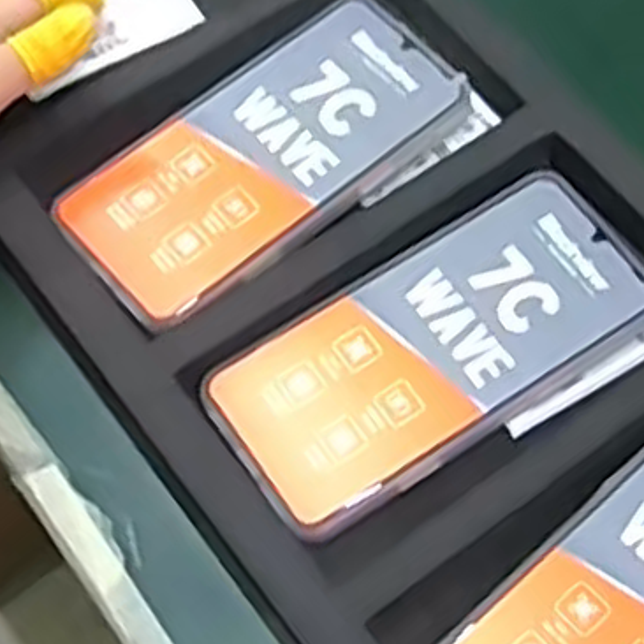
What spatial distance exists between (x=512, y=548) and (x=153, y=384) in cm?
14.3

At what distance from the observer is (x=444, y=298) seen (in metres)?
0.414

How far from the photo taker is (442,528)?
0.362 metres

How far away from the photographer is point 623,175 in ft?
1.422

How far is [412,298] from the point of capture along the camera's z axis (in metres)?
0.414

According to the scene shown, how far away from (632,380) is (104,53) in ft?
0.902

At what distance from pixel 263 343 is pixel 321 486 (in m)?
0.062

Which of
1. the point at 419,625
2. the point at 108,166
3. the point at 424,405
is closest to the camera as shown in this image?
the point at 419,625

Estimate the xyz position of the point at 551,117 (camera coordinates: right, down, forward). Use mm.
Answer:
(92, -81, 443)

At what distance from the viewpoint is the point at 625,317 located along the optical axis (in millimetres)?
401

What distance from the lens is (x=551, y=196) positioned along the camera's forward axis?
16.93 inches

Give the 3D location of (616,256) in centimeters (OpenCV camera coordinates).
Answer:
(11.3, -2.5, 41.4)

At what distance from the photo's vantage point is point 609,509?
1.196 ft

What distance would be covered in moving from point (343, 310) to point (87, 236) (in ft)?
0.356

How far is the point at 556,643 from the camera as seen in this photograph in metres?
0.344

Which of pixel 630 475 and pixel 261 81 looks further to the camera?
pixel 261 81

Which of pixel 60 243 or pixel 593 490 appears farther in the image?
pixel 60 243

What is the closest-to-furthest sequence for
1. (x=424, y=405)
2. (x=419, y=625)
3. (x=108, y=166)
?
1. (x=419, y=625)
2. (x=424, y=405)
3. (x=108, y=166)

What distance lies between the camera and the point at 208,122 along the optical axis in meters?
0.465

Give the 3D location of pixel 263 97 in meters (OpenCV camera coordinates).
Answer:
(-0.023, -0.091, 0.469)

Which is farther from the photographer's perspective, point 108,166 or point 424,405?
point 108,166

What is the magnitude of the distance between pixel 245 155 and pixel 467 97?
0.095 m
